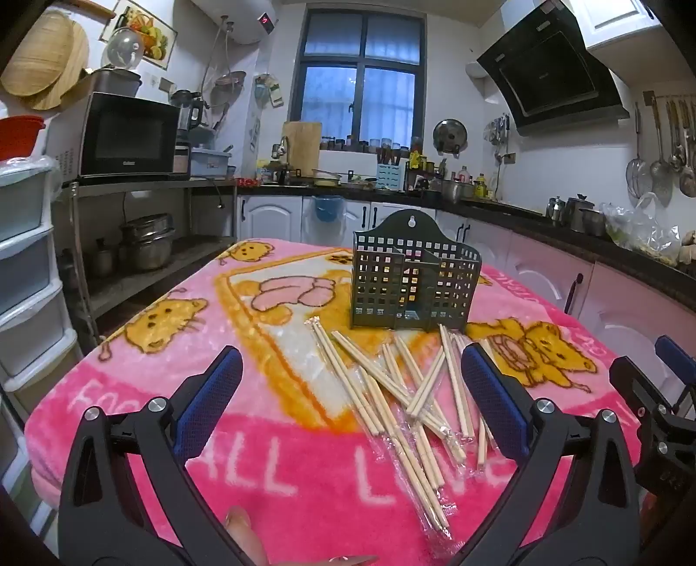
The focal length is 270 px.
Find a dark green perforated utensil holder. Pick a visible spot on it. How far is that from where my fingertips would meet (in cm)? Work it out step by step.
Where the fingertips would meet: at (347, 347), depth ≈ 13.1 cm
Dark green perforated utensil holder: at (414, 277), depth ≈ 37.4 cm
Forward = object depth - fingertip depth = 37.4 - 13.1 = 24.3 cm
Right of the fingertips ≈ 9.5 cm
Down from the fingertips ≈ -3.4 cm
Total distance = √(forward² + right² + down²) = √(24.3² + 9.5² + (-3.4)²) = 26.3 cm
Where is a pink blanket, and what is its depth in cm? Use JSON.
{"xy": [288, 453], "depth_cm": 16.6}
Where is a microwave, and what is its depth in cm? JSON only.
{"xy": [143, 140], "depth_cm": 60.5}
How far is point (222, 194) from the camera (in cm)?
151.0
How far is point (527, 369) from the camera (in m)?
0.276
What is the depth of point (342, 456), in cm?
16.8
